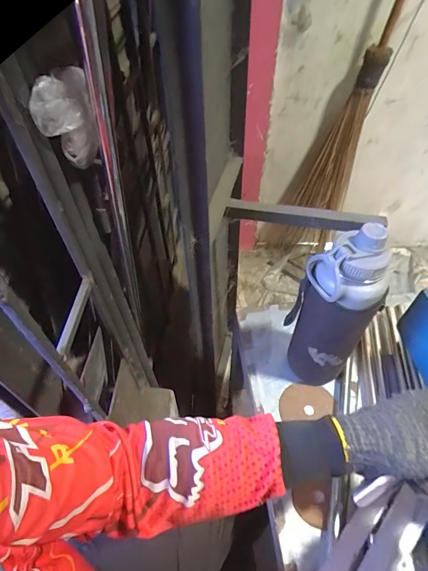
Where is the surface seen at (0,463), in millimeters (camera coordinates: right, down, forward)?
(-150, 125, 237)

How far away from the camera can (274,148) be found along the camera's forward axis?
1165 mm

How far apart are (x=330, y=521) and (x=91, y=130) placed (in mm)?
559

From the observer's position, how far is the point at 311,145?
3.812 ft

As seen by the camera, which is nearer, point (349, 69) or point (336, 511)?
point (336, 511)

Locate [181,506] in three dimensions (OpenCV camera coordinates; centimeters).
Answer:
(-3.2, 21.5, 32.7)

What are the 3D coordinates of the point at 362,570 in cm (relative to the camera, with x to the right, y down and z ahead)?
(17.8, 34.1, 40.4)

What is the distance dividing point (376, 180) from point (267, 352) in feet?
3.069

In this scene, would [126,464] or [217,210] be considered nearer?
[126,464]

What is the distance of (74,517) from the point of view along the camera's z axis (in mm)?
273

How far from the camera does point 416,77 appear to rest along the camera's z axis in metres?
0.997

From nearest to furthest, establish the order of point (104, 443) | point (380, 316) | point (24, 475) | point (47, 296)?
1. point (24, 475)
2. point (104, 443)
3. point (47, 296)
4. point (380, 316)

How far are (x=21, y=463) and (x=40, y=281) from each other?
1.183 ft

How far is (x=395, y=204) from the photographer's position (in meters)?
1.330

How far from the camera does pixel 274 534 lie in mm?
443

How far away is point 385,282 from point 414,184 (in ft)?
3.608

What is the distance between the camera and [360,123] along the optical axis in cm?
102.9

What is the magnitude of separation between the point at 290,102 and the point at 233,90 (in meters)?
0.549

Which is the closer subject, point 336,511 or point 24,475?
point 24,475

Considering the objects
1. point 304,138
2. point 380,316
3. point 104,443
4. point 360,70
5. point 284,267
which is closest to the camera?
point 104,443

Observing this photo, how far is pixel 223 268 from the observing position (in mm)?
854

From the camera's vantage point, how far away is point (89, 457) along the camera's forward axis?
294 mm

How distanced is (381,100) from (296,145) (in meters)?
0.277
